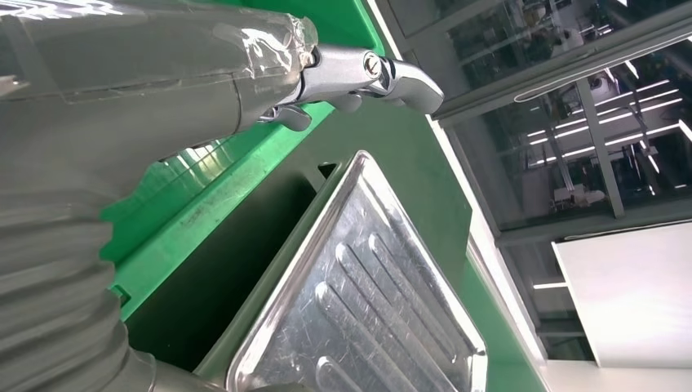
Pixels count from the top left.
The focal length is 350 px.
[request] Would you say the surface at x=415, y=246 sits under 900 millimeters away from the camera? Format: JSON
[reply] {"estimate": true}
